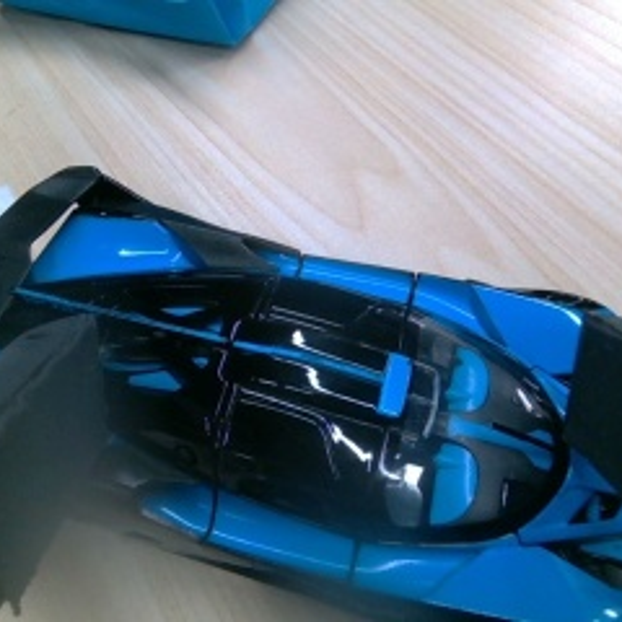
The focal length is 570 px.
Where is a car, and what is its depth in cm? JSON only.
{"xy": [335, 413], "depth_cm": 9.3}
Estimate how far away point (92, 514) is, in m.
0.100
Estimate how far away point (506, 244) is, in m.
0.150
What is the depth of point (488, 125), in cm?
17.4
